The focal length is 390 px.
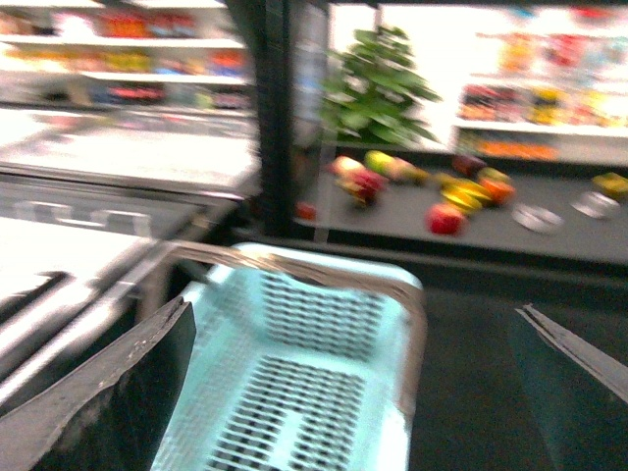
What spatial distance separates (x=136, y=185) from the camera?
0.93 m

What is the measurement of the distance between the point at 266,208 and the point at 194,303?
1.388 ft

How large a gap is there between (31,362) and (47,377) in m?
0.03

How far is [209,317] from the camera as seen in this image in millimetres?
532

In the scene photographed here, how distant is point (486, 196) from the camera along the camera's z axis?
1.24m

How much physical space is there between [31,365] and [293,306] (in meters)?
0.35

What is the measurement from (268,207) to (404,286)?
577 mm

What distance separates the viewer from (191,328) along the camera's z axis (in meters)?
0.10

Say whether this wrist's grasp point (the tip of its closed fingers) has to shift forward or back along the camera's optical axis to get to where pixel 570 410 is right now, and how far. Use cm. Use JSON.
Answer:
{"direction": "back", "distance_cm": 2.2}

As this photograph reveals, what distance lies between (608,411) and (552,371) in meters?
0.01

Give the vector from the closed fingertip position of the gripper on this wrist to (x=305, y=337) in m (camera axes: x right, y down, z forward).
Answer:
(-0.024, 0.144, 0.563)

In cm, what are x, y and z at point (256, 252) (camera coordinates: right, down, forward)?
(-5.6, 1.1, 38.7)

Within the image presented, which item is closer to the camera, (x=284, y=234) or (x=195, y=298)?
(x=195, y=298)

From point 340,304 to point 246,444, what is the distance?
0.781 ft

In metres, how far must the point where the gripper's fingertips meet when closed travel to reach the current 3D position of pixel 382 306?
0.51

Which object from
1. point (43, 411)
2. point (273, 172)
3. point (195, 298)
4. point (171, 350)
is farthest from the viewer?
point (273, 172)

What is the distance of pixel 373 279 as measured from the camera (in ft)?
1.17

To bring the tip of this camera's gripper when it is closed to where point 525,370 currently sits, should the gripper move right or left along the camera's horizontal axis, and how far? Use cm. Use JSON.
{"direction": "right", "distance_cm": 4.1}

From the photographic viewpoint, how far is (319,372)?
64.7cm

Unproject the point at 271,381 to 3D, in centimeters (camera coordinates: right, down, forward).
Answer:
(-6.8, 22.7, 63.2)

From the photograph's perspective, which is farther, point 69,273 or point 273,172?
point 273,172

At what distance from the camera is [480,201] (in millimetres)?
1240

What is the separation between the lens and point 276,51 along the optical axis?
28.34 inches

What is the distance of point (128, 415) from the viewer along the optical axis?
0.07 metres

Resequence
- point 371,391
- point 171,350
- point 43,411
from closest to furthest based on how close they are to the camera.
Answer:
point 43,411
point 171,350
point 371,391

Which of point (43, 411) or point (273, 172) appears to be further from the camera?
point (273, 172)

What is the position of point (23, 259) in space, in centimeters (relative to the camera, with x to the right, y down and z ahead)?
(-51.3, 3.3, 68.5)
